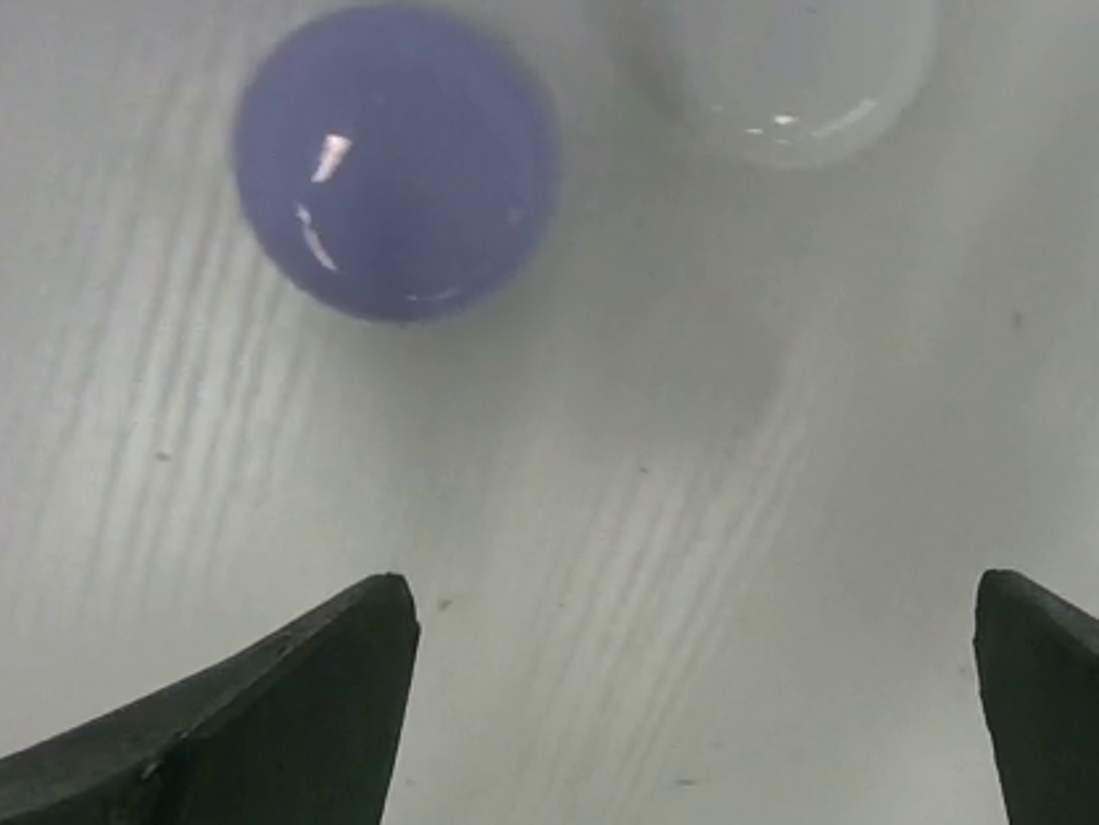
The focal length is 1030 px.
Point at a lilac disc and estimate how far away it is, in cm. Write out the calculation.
Position in the image: (394, 135)
Edges: (235, 163), (554, 163)
Size in the image = 554 - 235 = 319 px
Actual size ≈ 4.9 cm
Distance = focal length · actual size / size in the image = 1030 · 4.9 / 319 = 15.8 cm
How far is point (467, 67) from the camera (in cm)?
16.0
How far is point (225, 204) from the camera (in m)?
0.17
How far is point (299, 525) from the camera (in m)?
0.19
